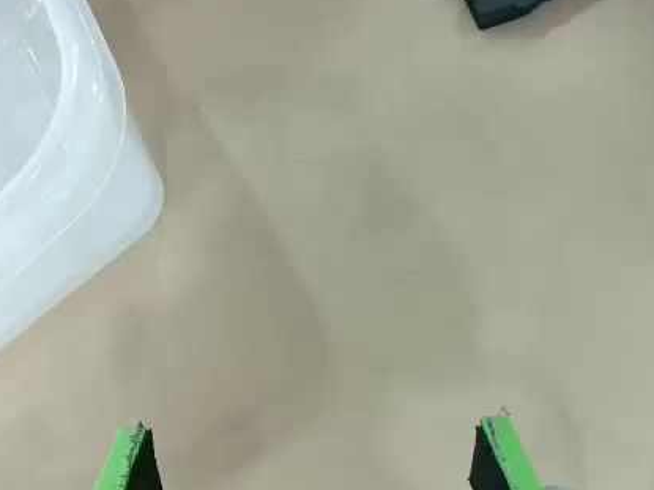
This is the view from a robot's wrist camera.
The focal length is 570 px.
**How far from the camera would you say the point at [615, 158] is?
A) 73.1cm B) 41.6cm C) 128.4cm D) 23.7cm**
D) 23.7cm

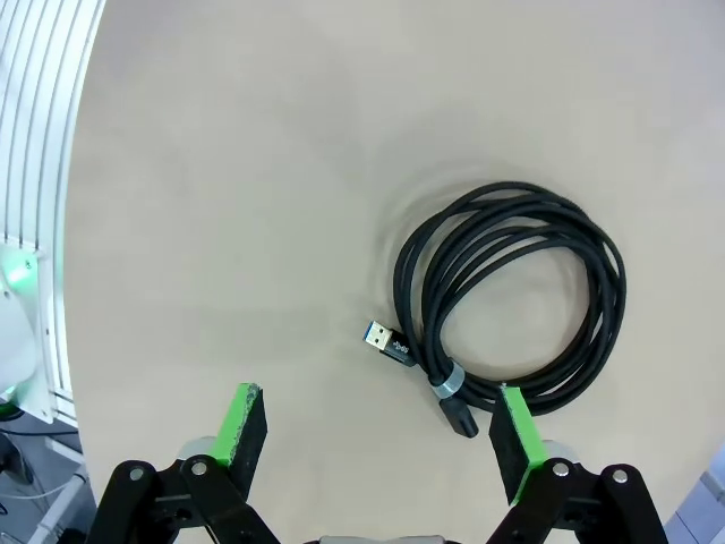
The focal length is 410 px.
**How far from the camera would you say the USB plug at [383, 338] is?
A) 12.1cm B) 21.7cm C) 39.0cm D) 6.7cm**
B) 21.7cm

